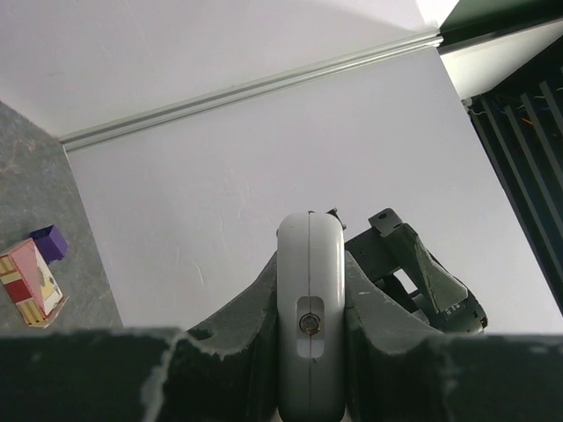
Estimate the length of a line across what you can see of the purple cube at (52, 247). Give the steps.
Actual size ≈ 4.7 cm
Endpoints: (41, 229), (60, 259)
Apparent size = √((60 - 41)² + (259 - 229)²) = 36 px
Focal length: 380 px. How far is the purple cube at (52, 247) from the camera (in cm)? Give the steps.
Depth = focal length × actual size / apparent size = 380 × 4.7 / 36 = 49.6 cm
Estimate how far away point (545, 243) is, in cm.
237.7
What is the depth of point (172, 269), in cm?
80.1
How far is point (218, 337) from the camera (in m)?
0.072
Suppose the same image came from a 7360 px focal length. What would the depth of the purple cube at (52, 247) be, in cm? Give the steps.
Depth = focal length × actual size / apparent size = 7360 × 4.7 / 36 = 960.9 cm
